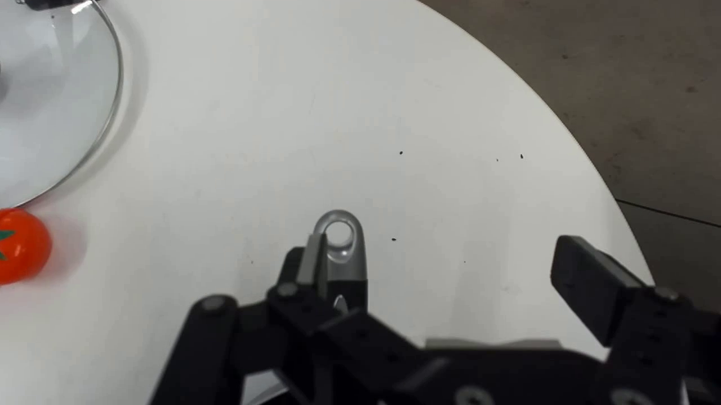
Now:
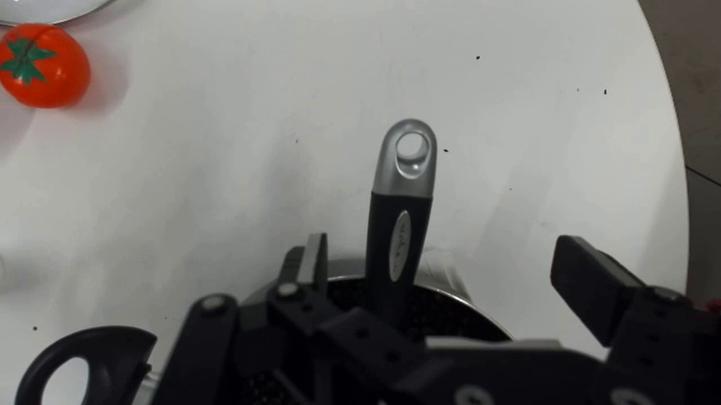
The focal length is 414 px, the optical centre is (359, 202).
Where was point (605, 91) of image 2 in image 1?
[521, 155]
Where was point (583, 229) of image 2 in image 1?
[546, 286]
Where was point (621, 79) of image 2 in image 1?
[532, 143]
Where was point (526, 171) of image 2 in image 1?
[475, 243]
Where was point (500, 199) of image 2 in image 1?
[458, 274]
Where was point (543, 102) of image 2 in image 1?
[471, 178]
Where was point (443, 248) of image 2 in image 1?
[415, 337]
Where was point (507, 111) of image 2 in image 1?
[440, 192]
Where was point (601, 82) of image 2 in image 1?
[517, 150]
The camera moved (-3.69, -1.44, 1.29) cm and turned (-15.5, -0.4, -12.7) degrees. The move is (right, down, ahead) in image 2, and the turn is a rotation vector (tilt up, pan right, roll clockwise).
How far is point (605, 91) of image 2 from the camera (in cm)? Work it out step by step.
Same point in image 1: (521, 155)
Lens distortion: small
With the camera's turn undone = (521, 155) rotated by (15.5, 0.4, 12.7) degrees = (554, 77)
Disparity in x = 554 - 605 = -51 px
Pixels from centre = 554 - 359 = 195 px
Depth = (focal length * move right - pixels from centre * move ahead) / disparity = (414 * (-3.69) - 195 * 1.29) / (-51) = (-1527.66 - 251.55) / (-51) = -1779.21 / (-51) = 34.9 cm
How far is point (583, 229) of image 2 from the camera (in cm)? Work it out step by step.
Same point in image 1: (546, 286)
Lens distortion: small
With the camera's turn undone = (546, 286) rotated by (15.5, 0.4, 12.7) degrees = (534, 212)
Disparity in x = 534 - 583 = -49 px
Pixels from centre = 534 - 359 = 175 px
Depth = (focal length * move right - pixels from centre * move ahead) / disparity = (414 * (-3.69) - 175 * 1.29) / (-49) = (-1527.66 - 225.75) / (-49) = -1753.41 / (-49) = 35.8 cm
